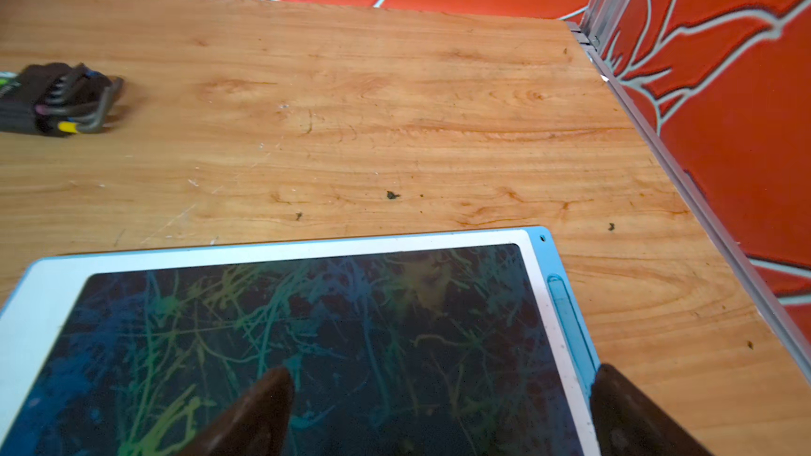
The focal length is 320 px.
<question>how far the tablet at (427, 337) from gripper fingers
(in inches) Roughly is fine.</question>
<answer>3 inches</answer>
